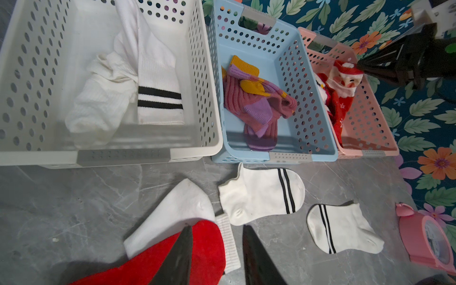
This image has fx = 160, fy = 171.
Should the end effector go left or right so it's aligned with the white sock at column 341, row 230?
right
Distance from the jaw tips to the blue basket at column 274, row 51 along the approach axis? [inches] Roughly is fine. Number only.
16
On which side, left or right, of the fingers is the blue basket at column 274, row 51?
right
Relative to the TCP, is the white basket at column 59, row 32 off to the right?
no
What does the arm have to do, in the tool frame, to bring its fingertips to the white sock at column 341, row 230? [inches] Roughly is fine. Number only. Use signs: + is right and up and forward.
[10, -8, 6]
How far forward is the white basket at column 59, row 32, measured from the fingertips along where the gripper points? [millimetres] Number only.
202
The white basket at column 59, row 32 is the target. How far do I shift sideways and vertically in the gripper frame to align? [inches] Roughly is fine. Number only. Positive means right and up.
[-9, 5]
